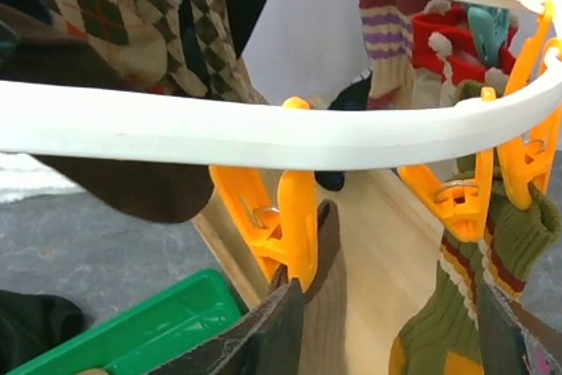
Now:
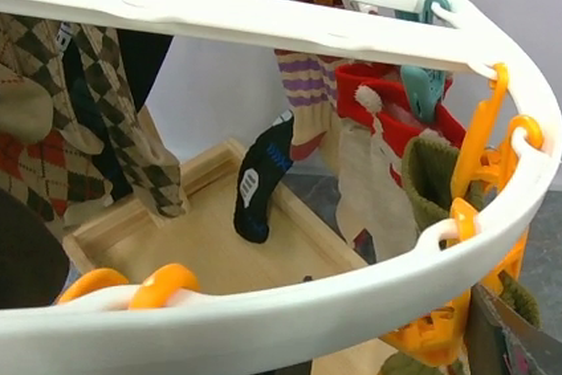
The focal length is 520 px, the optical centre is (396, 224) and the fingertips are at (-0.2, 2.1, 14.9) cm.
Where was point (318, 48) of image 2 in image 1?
out of view
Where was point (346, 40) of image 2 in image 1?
out of view
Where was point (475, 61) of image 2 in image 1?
[527, 0]
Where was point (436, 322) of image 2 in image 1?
[467, 199]
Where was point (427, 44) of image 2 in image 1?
out of view
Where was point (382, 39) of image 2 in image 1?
out of view
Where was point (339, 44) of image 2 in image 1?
out of view
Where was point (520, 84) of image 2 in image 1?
out of view
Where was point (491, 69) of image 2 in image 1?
[540, 6]
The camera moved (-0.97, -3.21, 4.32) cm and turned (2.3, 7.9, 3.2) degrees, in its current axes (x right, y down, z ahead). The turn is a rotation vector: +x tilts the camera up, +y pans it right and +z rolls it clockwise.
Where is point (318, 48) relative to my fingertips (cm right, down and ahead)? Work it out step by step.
Match in image 1: out of view, so can't triangulate
Depth by eye: about 18.3 cm
Right of the camera = (x - centre x) * depth / focal length = (318 - 396) * 18.3 / 520 = -2.7 cm
Down from the camera = (y - centre y) * depth / focal length = (48 - 224) * 18.3 / 520 = -6.2 cm
From the fingertips = (right, down, depth) - fingertips = (-2.7, -6.2, 18.3) - (-0.2, 2.1, 14.9) = (-2.5, -8.3, 3.4) cm
Between the fingers? no
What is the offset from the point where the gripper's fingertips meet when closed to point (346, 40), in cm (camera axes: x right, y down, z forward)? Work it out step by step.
Match in image 1: out of view, so can't triangulate
Depth by eye: about 18.4 cm
Right of the camera = (x - centre x) * depth / focal length = (346 - 396) * 18.4 / 520 = -1.8 cm
Down from the camera = (y - centre y) * depth / focal length = (40 - 224) * 18.4 / 520 = -6.5 cm
From the fingertips = (right, down, depth) - fingertips = (-1.8, -6.5, 18.4) - (-0.2, 2.1, 14.9) = (-1.6, -8.6, 3.5) cm
Between the fingers? no
